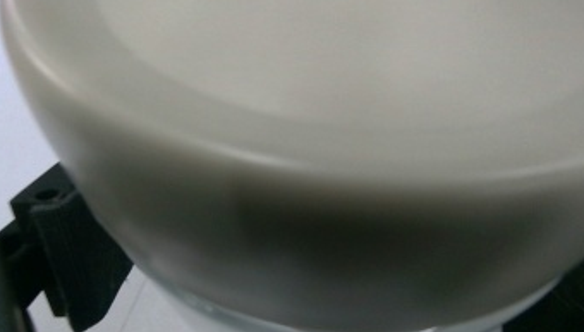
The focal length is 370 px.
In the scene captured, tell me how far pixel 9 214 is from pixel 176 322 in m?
0.13

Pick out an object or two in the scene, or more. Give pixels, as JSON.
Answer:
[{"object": "lid", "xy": [332, 122]}]

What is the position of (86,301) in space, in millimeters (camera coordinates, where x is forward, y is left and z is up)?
(79, 43, -29)

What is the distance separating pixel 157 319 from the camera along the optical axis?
0.20 meters

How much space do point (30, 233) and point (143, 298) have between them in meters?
0.15

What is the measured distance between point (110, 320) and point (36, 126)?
16.7 centimetres

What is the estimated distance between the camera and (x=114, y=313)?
0.664 ft

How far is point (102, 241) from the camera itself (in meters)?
0.08

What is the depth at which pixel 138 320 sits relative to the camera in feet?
0.66

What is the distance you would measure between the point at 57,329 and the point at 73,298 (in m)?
0.15

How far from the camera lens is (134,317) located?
20.1cm

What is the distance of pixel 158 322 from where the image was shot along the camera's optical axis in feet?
0.66

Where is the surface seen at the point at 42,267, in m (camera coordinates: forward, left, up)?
(0.076, 0.051, -0.021)

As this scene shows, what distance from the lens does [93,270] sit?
79 mm

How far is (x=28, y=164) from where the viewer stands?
26.0cm

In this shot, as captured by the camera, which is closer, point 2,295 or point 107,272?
point 2,295
